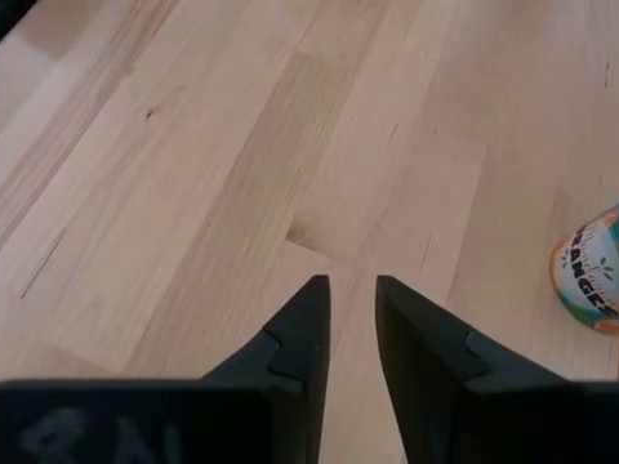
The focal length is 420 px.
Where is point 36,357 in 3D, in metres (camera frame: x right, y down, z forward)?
(-0.135, 0.062, 0.208)

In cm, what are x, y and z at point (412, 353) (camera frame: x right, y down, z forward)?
(2.0, 2.3, 8.0)

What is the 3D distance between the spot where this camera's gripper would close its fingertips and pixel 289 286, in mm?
119

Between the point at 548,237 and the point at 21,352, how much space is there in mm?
290

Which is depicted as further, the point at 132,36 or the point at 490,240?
the point at 132,36

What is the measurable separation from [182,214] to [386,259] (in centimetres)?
11.8

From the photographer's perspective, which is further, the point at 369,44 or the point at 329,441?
the point at 369,44

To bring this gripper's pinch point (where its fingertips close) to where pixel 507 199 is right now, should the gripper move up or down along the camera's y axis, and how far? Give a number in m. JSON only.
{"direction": "up", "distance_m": 0.039}

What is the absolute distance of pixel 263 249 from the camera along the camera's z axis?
23.2 cm

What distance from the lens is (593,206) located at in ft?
0.81

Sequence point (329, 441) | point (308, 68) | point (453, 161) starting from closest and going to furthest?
point (329, 441)
point (453, 161)
point (308, 68)

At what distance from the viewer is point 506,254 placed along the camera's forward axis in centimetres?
23.6

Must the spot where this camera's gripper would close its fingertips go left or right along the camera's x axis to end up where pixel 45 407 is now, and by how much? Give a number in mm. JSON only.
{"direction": "left", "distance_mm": 34}

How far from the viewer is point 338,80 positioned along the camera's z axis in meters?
0.28

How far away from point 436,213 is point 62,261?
0.21m

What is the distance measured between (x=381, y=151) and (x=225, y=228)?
0.11 m

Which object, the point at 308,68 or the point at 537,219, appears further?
the point at 308,68

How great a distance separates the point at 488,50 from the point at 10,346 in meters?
0.34

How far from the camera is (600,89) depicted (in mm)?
282

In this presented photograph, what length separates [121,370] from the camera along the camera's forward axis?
0.21 meters

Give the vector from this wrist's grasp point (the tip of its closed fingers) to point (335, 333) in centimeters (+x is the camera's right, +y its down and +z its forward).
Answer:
(0.2, 3.4, 10.8)

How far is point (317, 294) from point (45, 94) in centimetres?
26.3

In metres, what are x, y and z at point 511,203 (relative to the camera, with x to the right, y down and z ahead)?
(0.121, -0.017, 0.248)

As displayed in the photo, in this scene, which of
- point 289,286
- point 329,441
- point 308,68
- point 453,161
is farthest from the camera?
point 308,68

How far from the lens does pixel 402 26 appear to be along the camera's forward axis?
0.976ft

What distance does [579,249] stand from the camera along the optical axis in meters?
0.21

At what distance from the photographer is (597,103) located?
277mm
